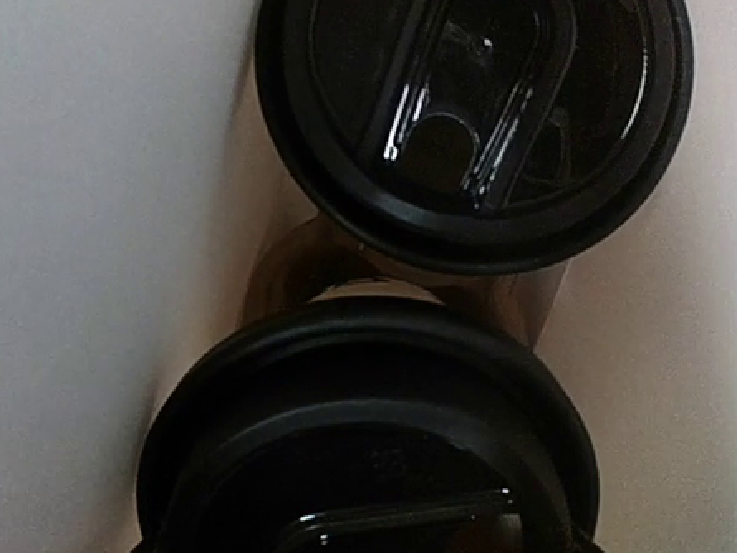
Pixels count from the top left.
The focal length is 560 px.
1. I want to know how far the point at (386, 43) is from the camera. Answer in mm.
104 mm
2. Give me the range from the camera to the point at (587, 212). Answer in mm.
108 mm
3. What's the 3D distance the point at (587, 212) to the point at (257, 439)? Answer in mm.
77 mm
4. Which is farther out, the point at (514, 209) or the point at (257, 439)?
the point at (514, 209)
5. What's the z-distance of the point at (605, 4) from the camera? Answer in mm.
98 mm
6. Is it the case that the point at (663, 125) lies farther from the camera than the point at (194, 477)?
yes
